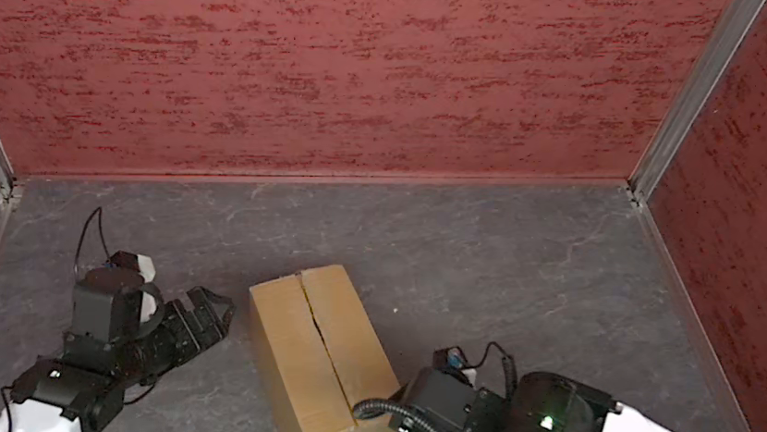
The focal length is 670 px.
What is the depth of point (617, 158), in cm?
123.3
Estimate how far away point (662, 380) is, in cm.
98.5
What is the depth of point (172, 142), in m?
1.198
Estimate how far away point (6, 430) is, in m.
0.537
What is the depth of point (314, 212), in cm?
120.0
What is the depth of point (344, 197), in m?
1.216
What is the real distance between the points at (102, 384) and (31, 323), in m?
0.500
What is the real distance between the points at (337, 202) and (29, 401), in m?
0.739
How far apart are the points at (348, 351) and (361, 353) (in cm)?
1.6
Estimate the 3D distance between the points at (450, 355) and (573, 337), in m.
0.460
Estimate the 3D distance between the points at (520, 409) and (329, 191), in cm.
76.1
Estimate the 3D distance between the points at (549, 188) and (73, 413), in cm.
96.5
